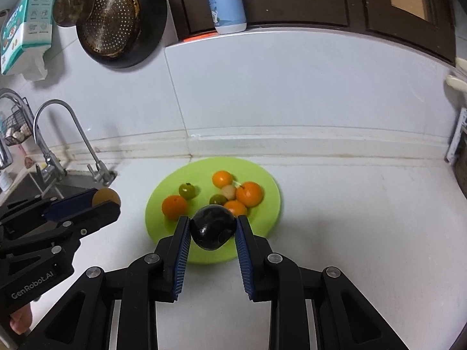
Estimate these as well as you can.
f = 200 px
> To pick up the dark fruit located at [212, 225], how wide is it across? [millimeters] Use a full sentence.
The physical width of the dark fruit located at [212, 225] comes out to 28 millimetres.
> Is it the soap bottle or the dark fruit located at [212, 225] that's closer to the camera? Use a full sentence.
When the soap bottle and the dark fruit located at [212, 225] are compared by distance to the camera, the closer is the dark fruit.
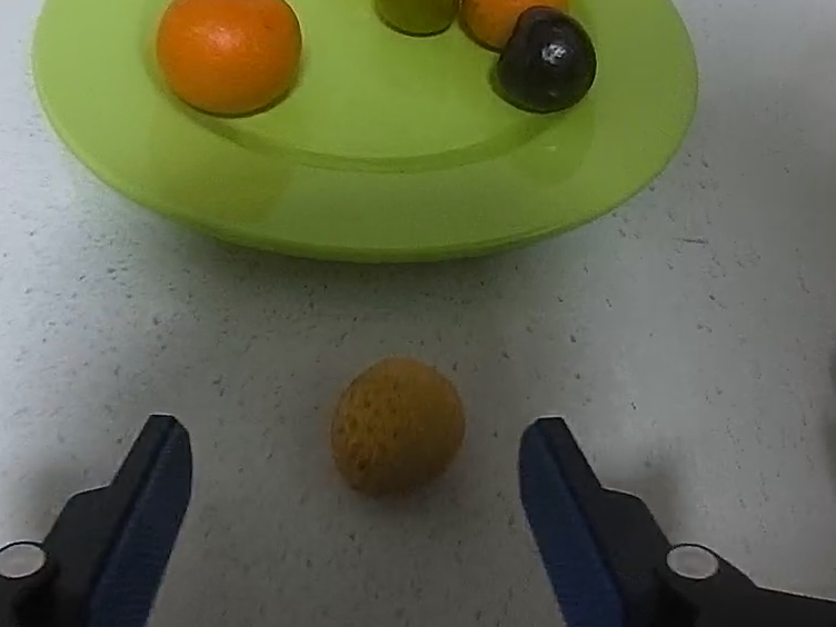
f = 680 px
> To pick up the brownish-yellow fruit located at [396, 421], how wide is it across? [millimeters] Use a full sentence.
The physical width of the brownish-yellow fruit located at [396, 421] comes out to 25 millimetres.
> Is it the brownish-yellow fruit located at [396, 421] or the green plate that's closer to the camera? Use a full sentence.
When the brownish-yellow fruit located at [396, 421] and the green plate are compared by distance to the camera, the closer is the brownish-yellow fruit.
